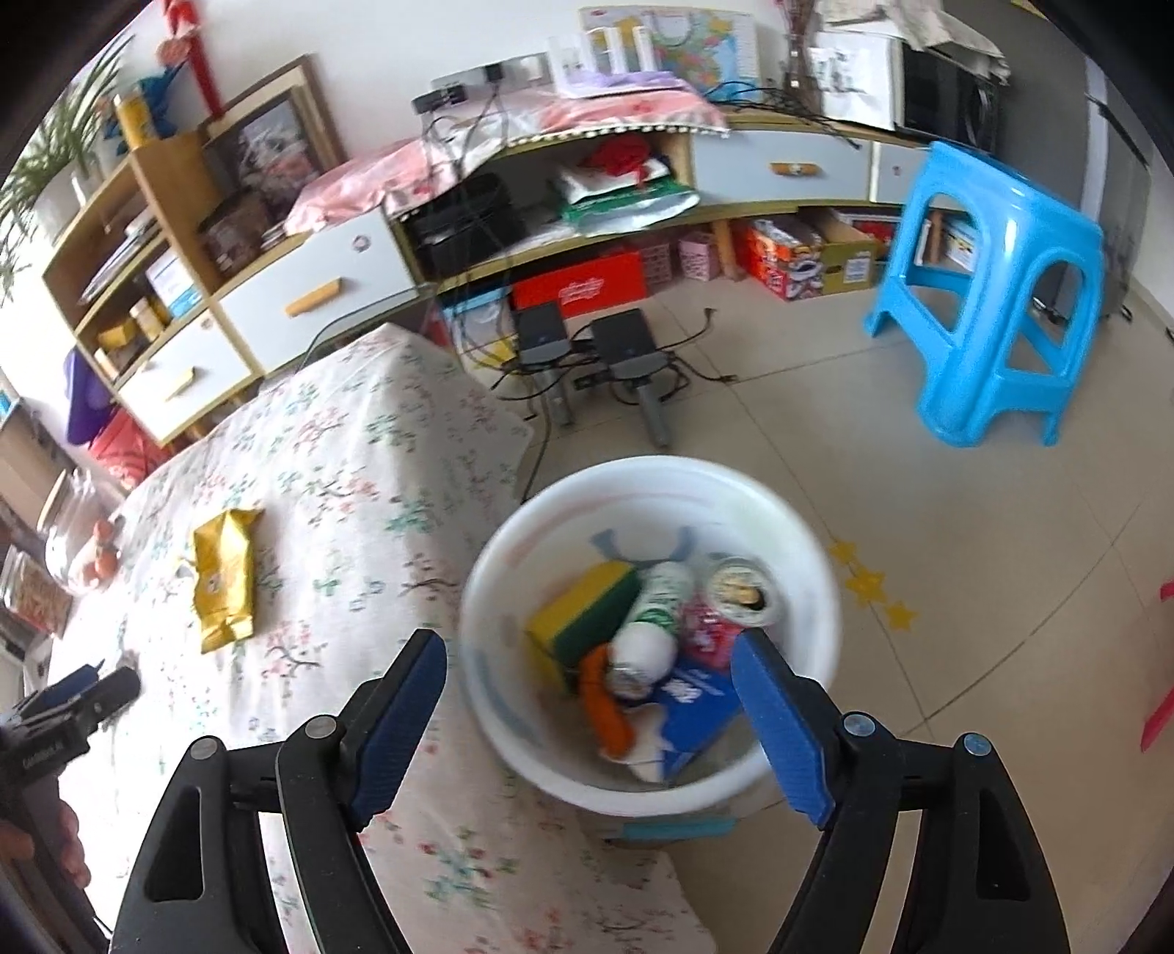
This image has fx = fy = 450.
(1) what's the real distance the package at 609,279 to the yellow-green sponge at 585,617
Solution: About 81.3 cm.
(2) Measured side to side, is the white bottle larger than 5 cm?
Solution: No.
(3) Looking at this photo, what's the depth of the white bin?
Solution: About 28.4 cm.
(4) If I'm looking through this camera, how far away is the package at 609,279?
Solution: About 86.3 cm.
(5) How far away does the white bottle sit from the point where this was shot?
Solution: About 25.1 cm.
